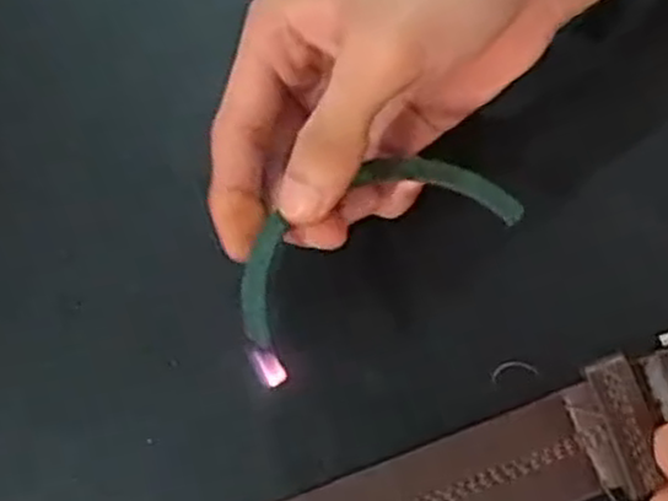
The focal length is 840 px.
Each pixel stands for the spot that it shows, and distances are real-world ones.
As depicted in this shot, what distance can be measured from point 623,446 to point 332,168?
0.123 metres

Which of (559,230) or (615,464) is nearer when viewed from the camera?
(615,464)

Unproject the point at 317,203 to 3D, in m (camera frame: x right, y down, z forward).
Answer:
(-0.005, -0.014, 0.246)

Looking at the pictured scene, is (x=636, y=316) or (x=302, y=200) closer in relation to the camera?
(x=302, y=200)

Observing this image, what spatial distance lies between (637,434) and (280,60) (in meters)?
0.159

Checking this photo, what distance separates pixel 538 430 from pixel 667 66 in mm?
146

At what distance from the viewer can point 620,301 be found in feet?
1.120

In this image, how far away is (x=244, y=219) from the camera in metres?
0.254

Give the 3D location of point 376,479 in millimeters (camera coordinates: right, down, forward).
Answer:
(13, 72, 265)

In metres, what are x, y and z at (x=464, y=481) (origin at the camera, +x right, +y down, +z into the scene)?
(0.041, 0.072, 0.261)

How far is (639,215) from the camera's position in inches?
12.99

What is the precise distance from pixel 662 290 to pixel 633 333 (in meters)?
0.021

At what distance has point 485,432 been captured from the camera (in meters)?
0.265

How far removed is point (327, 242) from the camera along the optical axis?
0.835 feet

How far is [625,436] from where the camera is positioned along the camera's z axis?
0.256m

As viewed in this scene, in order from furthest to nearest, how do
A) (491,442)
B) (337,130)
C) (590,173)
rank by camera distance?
(590,173)
(491,442)
(337,130)

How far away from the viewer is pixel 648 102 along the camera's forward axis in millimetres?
313

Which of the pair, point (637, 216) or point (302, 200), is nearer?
point (302, 200)

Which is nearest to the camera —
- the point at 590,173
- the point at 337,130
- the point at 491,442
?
the point at 337,130

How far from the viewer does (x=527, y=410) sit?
26.5cm

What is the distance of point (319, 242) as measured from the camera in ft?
0.834

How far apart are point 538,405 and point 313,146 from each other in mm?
108

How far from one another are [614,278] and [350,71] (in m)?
0.164
